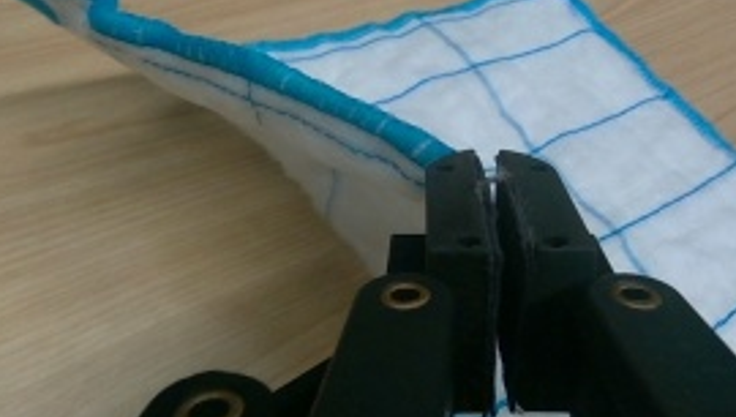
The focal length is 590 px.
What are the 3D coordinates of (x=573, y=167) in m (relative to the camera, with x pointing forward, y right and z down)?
(0.229, 0.083, -0.016)

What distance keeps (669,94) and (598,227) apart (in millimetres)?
101

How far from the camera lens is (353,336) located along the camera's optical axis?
0.218 ft

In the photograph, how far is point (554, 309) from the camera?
7.8 centimetres

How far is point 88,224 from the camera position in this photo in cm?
18.8

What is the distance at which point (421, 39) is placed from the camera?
260mm

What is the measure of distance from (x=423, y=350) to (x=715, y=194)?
0.221m

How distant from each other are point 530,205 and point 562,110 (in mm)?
176

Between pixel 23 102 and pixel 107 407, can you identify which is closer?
pixel 107 407

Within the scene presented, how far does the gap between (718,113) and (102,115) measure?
26.6 cm

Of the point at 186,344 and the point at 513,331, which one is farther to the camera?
the point at 186,344

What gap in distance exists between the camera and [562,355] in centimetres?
7.9

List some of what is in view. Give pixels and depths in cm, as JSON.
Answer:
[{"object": "white cloth", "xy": [617, 143], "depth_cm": 24.2}, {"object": "wooden table", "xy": [58, 265], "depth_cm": 17.9}]

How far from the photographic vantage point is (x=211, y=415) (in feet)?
0.207

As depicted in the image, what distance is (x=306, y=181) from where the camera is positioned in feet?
0.635

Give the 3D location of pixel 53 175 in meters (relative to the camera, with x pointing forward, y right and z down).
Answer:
(0.195, -0.098, -0.011)

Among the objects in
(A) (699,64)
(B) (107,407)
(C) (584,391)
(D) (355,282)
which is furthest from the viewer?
(A) (699,64)

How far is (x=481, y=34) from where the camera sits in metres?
0.268
